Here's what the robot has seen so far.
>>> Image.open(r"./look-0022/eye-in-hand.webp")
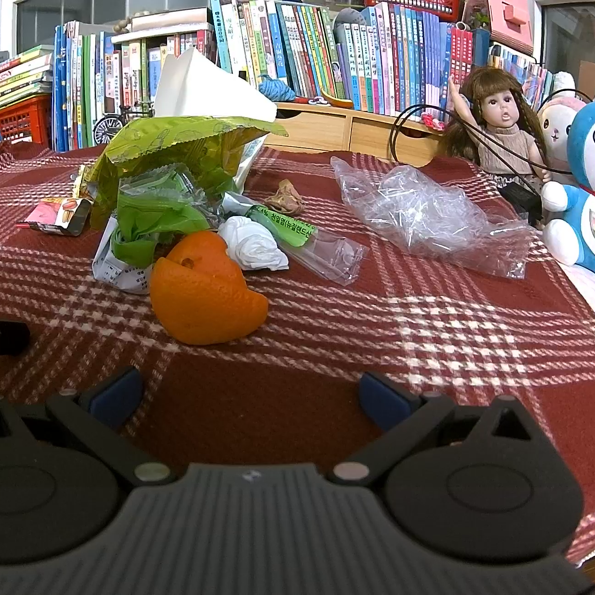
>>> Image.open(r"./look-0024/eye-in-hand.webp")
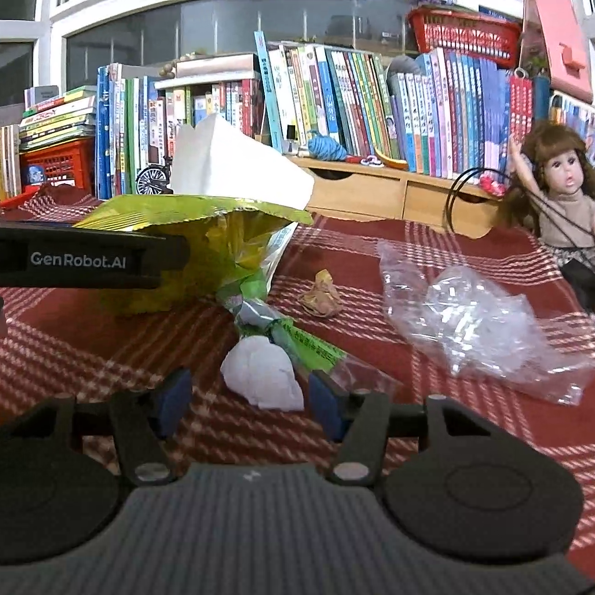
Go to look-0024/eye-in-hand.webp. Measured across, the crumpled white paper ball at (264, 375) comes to 35mm.
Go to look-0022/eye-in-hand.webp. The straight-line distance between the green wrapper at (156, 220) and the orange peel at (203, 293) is 52mm.
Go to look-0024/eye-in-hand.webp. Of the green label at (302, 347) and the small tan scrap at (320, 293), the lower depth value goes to the green label.
